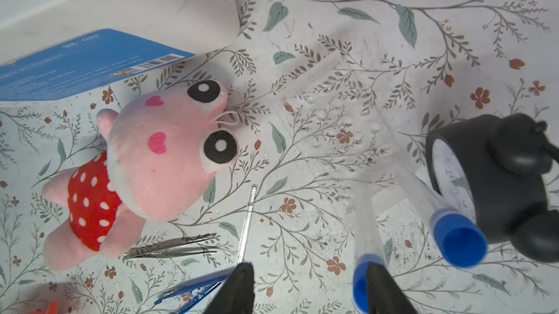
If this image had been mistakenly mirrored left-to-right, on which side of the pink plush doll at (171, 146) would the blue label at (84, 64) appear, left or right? Right
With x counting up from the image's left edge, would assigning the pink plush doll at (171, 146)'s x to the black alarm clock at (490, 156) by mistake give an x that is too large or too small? Too small
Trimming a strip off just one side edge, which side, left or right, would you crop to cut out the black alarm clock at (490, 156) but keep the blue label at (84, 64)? Right
